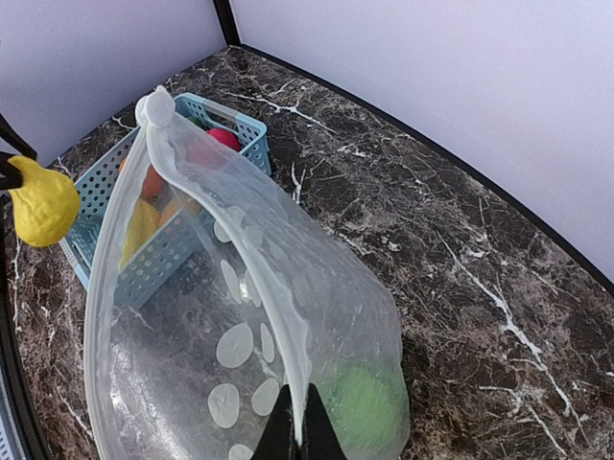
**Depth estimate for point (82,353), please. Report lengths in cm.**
about 35.8 cm

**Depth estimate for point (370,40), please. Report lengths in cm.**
about 44.9 cm

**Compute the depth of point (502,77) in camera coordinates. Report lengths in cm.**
about 31.6 cm

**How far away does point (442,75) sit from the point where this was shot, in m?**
about 0.389 m

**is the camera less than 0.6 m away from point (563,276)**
yes

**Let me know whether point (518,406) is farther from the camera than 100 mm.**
yes

